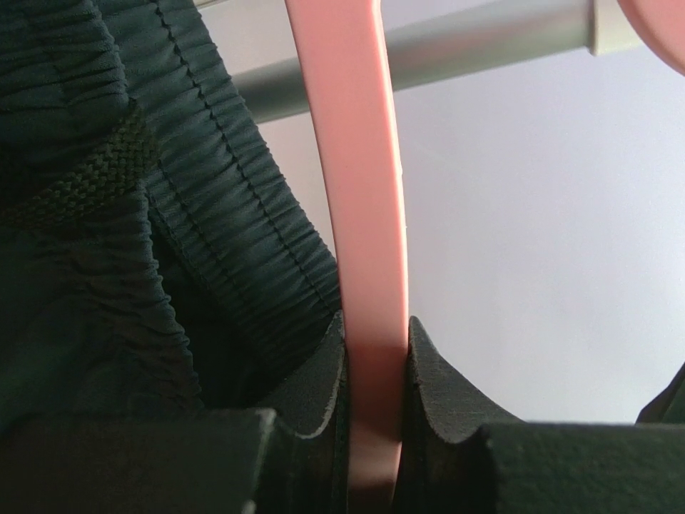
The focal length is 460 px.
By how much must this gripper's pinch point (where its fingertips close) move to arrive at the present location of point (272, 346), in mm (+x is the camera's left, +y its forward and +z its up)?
(36, 11, -10)

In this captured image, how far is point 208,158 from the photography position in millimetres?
142

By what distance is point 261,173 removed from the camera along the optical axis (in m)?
0.148

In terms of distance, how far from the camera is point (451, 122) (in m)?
0.674

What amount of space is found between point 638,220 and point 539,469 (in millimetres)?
714

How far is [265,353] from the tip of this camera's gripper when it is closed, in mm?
42

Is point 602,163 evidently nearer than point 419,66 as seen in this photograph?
No

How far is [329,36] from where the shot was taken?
0.266 ft

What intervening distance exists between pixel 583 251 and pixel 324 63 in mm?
666

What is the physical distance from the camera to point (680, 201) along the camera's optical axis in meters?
0.595

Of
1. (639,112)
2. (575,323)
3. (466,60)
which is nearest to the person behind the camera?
(466,60)

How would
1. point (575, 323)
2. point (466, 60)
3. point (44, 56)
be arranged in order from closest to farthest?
1. point (44, 56)
2. point (466, 60)
3. point (575, 323)

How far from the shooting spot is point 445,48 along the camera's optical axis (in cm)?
14.8

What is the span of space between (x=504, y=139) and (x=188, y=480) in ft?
2.278

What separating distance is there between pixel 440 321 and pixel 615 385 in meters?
0.279

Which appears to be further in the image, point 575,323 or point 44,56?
point 575,323

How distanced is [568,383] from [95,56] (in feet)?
2.411

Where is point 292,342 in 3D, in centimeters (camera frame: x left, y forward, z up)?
(1.7, 16.1, -2.9)

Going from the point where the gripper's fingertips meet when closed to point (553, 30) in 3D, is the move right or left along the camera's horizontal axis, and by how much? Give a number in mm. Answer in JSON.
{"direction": "right", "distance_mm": 54}

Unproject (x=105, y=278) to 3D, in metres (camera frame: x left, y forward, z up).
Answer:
(0.071, 0.146, -0.006)

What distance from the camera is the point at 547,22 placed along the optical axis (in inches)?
5.47

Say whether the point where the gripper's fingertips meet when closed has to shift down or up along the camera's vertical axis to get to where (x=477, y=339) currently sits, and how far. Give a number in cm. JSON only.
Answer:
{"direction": "down", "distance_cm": 11.0}

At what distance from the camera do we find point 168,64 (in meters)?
0.136

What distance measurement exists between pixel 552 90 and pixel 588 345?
376 mm

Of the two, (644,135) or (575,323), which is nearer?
(644,135)

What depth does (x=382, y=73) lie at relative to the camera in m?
0.083

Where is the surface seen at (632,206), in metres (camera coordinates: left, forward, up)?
(-0.408, 0.615, 0.071)
